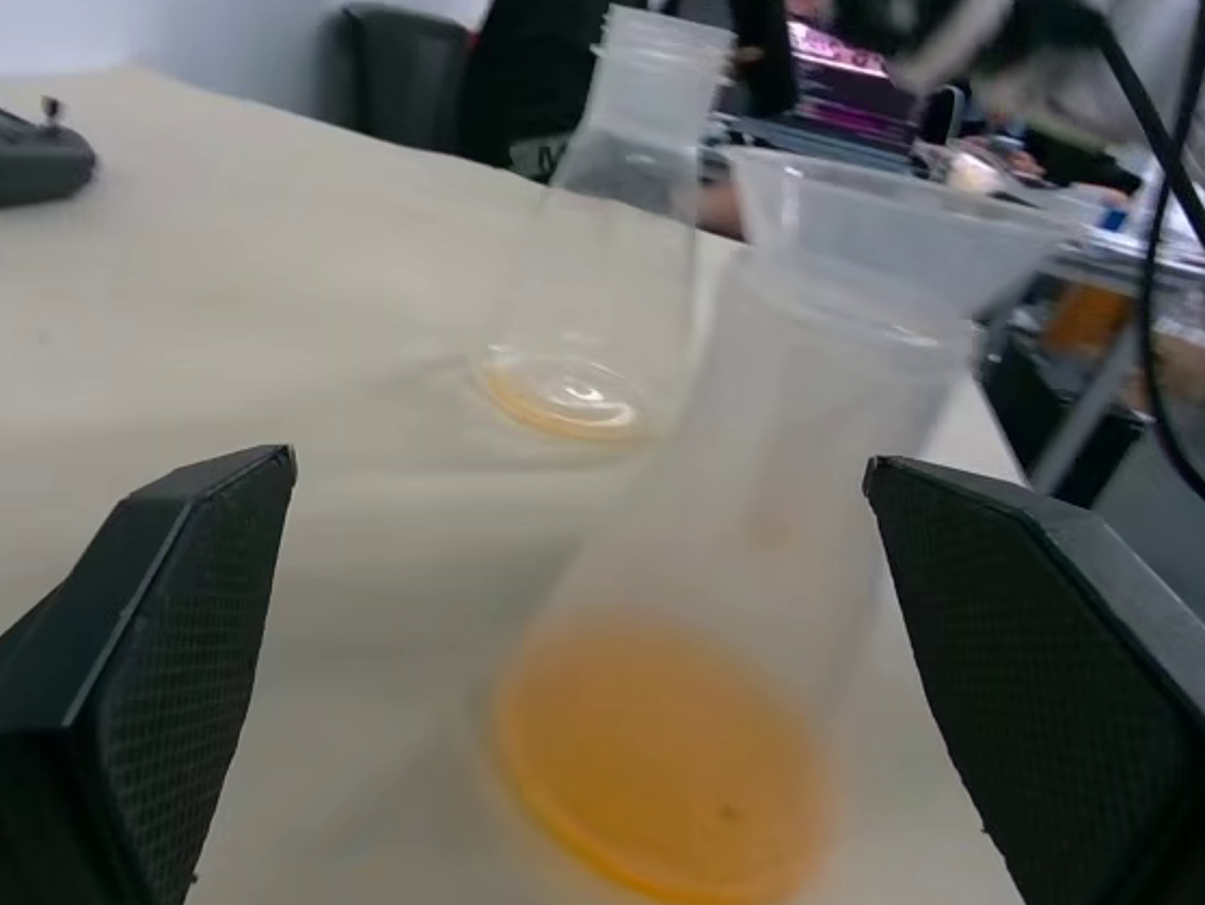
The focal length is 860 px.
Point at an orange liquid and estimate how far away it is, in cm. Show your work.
Pixel: (735, 806)
Edges: (515, 663), (817, 864)
Apparent size = √((817 − 515)² + (864 − 663)²) = 363 px
Physical size ≈ 8.2 cm
Distance = focal length × physical size ÷ apparent size = 860 × 8.2 ÷ 363 = 19.4 cm
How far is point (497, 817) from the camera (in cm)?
17.8
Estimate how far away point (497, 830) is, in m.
0.17
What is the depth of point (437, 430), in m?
0.32
